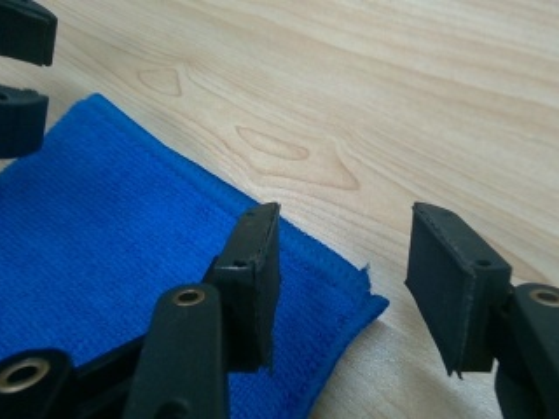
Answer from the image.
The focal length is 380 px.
<question>How far does the towel at (x=75, y=226) lie from the point of view of this shot?</question>
<answer>About 13.4 cm.</answer>
<question>What's the straight distance from the towel at (x=75, y=226) over to the spot at pixel (x=4, y=220)?</question>
<answer>About 2.3 cm.</answer>
<question>Distance of the spot at pixel (x=4, y=220) from the lens?</question>
<answer>About 13.5 cm.</answer>
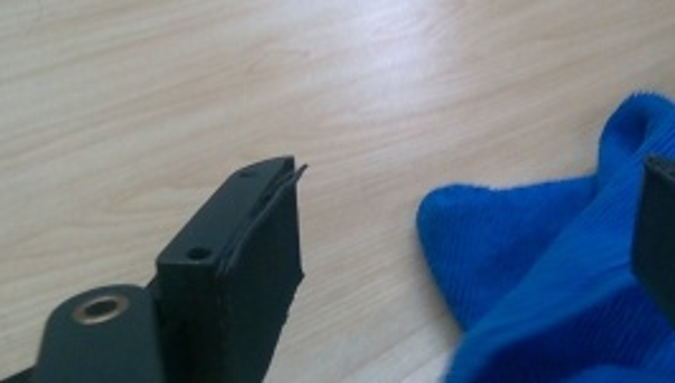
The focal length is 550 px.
<question>How far does the cloth at (x=567, y=298) lie from the point of view of this shot?</question>
<answer>About 13.2 cm.</answer>
<question>What's the straight distance from the spot at pixel (x=313, y=155) over to the spot at pixel (x=244, y=361)?</question>
<answer>About 16.1 cm.</answer>
<question>Distance of the spot at pixel (x=249, y=105) from the lens?</question>
<answer>About 25.4 cm.</answer>
